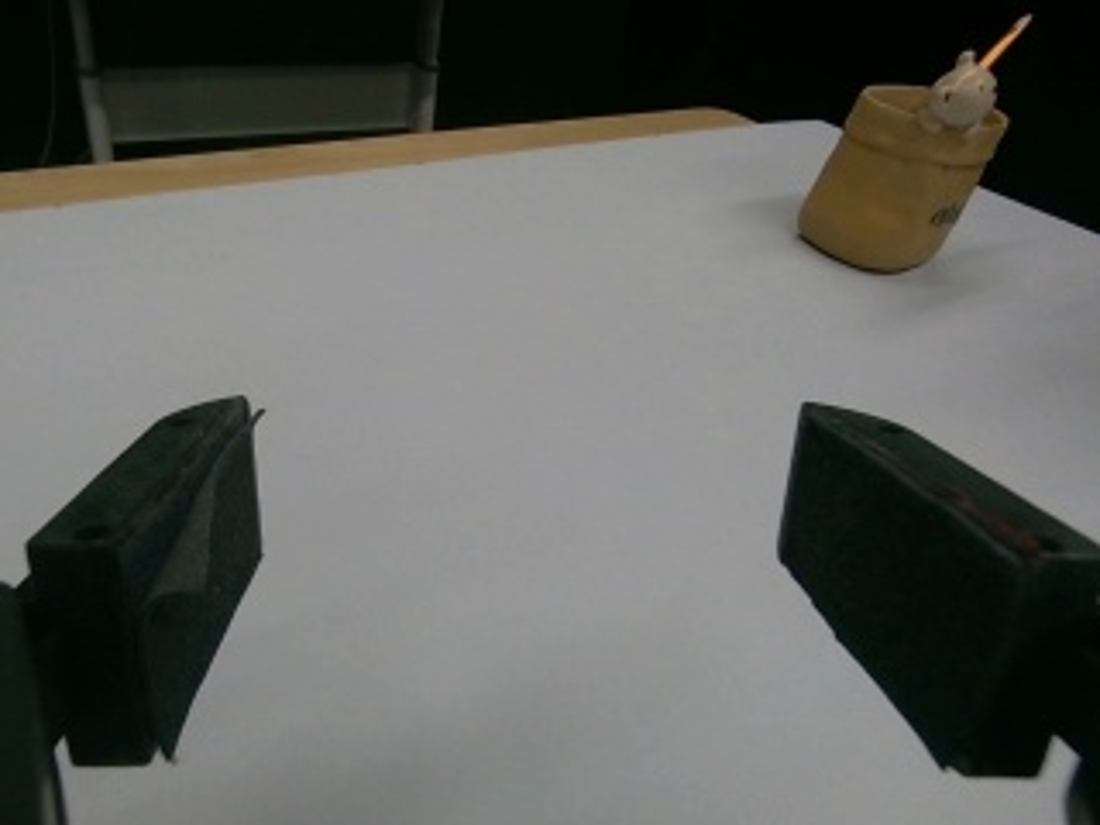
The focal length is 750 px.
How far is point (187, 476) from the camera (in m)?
0.076
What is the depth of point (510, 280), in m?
0.352
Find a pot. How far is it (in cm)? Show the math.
Position in the image: (902, 177)
Edge pixels: (856, 99), (984, 166)
Size in the image = √((984 − 856)² + (166 − 99)²) = 144 px
Actual size ≈ 7.1 cm
Depth = focal length × actual size / size in the image = 750 × 7.1 / 144 = 37.0 cm
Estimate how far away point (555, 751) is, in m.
0.175
